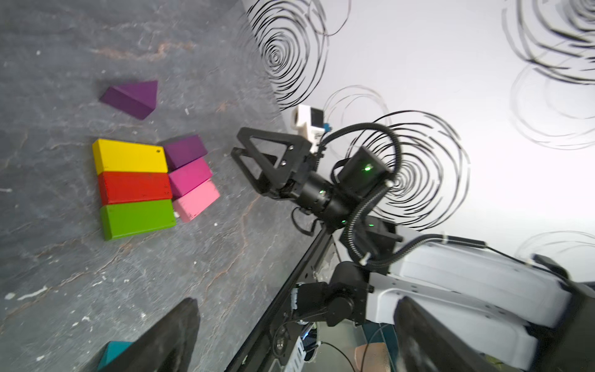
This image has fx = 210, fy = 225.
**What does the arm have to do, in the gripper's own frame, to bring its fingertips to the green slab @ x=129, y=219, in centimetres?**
left: 16.0 cm / down: 2.7 cm / forward: 10.4 cm

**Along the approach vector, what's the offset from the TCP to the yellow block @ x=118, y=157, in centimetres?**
about 13.6 cm

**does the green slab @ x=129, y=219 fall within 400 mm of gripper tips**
yes

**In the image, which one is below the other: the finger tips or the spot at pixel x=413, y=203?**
the finger tips

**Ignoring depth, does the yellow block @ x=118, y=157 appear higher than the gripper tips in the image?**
yes

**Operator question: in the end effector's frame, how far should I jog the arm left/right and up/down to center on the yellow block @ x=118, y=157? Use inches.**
left: 6.9 in / up: 0.8 in

